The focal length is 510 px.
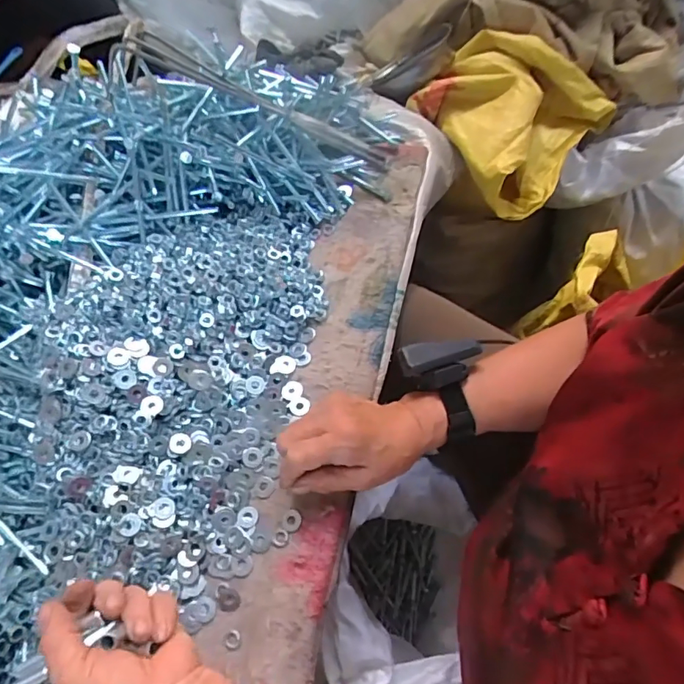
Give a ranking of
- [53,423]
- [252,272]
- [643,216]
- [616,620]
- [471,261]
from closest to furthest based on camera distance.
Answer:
[616,620] < [53,423] < [252,272] < [643,216] < [471,261]

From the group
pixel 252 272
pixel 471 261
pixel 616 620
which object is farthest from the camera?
pixel 471 261

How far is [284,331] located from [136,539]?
9.13 inches

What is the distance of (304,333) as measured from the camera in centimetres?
53.4

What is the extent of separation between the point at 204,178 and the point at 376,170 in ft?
0.656

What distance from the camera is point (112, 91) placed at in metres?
0.538

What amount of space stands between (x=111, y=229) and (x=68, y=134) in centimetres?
10.6

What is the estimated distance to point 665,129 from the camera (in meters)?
0.681

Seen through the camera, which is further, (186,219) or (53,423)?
(186,219)

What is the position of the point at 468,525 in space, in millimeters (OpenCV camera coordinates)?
(154, 224, 627)

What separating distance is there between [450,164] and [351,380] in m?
0.339

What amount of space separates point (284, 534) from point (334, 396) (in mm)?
128

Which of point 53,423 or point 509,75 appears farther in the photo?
point 509,75

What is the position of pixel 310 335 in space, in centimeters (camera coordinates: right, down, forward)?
(-3.2, -0.6, 53.5)

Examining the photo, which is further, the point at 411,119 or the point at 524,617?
the point at 411,119

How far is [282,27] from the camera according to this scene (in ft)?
2.913

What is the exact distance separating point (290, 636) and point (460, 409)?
232mm

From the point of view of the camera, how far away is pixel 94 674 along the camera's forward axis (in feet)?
1.054

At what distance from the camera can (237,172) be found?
0.570 meters

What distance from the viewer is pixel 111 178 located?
0.566 m

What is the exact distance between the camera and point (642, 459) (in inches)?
11.09

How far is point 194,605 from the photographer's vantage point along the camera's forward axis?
1.424 ft

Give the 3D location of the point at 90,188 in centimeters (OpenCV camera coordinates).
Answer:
(-27.4, -16.8, 56.1)
